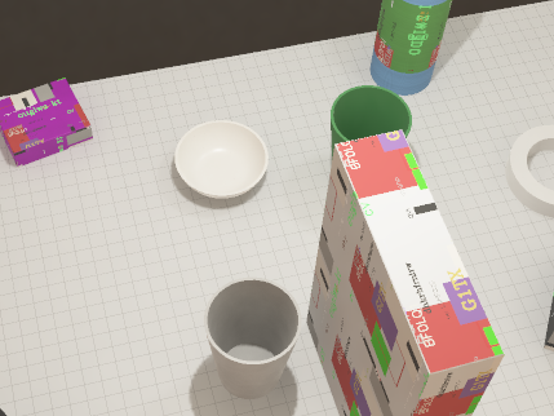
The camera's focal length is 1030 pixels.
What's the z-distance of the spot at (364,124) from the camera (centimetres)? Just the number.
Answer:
114.0
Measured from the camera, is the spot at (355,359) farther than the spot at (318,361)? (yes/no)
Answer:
No
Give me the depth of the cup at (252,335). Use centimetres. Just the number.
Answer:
103.5
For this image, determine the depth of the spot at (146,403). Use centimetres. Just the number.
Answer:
100.9
